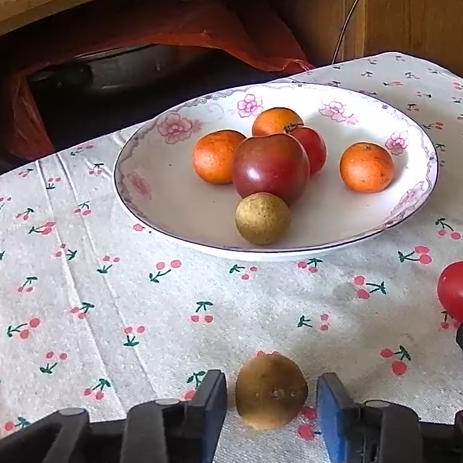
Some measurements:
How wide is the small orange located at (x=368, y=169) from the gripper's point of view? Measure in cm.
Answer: That'd be about 3.1 cm.
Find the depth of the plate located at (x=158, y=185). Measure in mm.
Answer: Its depth is about 248 mm.
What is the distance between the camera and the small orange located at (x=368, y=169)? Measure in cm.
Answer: The depth is 22.8 cm.
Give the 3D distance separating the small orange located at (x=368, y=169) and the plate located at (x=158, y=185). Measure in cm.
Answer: It's about 12.0 cm.
